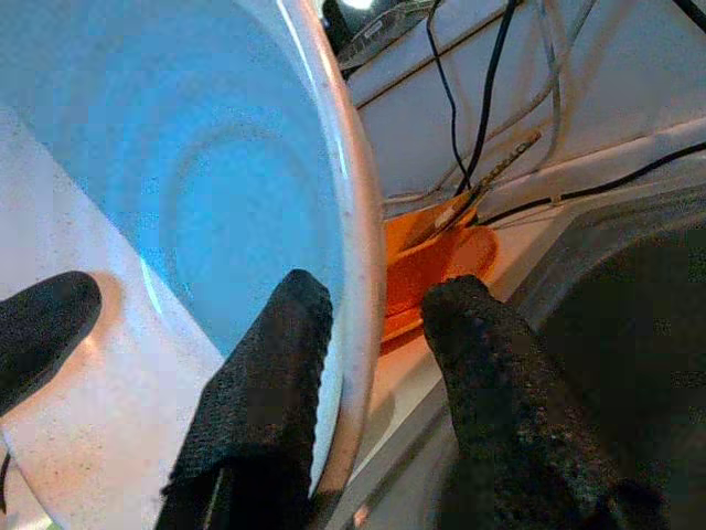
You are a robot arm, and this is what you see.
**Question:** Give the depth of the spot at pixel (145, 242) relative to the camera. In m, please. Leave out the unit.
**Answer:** 0.169

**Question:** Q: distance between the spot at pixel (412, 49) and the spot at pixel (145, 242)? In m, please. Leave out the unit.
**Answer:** 0.418

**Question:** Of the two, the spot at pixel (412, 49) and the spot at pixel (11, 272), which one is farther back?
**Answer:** spot at pixel (412, 49)

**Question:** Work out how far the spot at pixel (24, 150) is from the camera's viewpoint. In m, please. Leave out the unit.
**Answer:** 0.159

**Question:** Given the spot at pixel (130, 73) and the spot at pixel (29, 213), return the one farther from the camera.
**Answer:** spot at pixel (29, 213)

